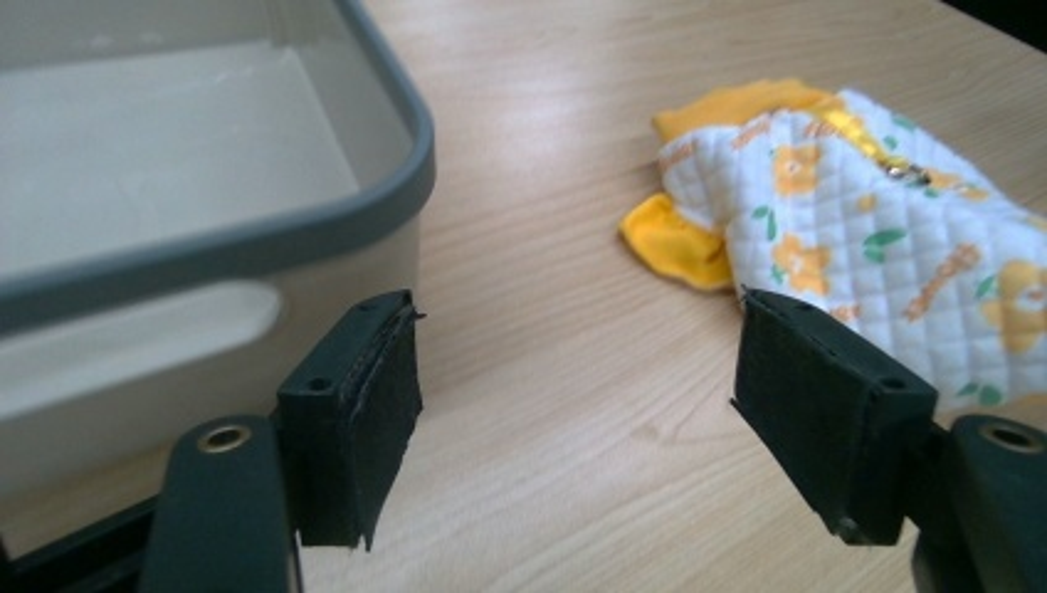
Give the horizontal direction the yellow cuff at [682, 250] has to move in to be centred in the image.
Left.
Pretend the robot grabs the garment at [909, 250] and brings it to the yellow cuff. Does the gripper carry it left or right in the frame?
Left.
